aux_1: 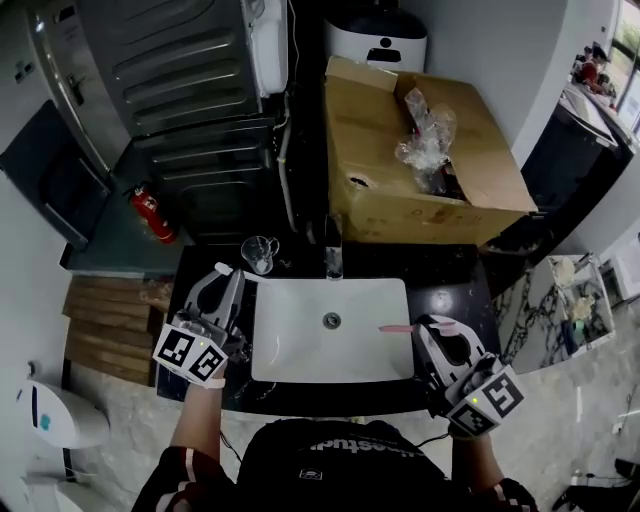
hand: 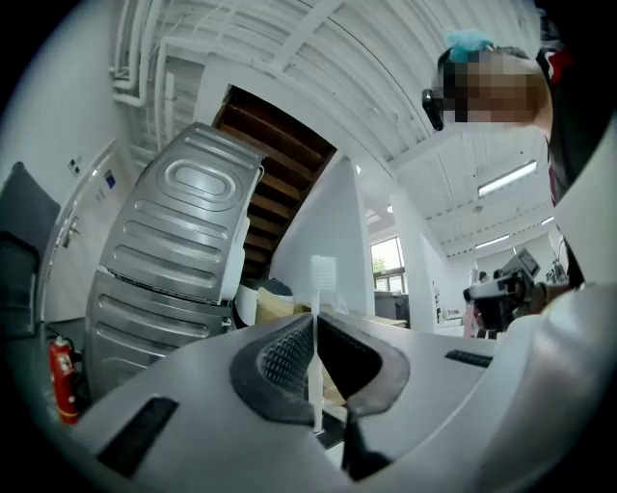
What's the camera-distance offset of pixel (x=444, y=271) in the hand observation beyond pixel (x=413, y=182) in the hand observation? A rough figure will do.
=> 8 feet farther.
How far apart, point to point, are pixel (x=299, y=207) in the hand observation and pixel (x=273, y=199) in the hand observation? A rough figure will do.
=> Around 1 foot, point to point.
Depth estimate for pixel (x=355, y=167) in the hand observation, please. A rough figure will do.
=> Roughly 5 feet.
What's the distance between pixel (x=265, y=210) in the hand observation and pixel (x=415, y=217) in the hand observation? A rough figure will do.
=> Looks like 6 feet.
